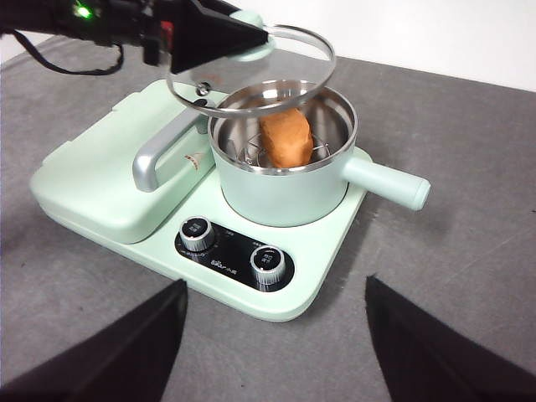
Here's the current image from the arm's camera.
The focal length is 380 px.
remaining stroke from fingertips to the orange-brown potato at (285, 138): 278mm
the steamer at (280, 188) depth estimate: 363mm
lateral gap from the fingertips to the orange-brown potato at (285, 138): right: 10mm
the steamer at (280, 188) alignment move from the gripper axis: right: 6mm, then down: 49mm
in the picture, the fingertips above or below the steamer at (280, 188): below
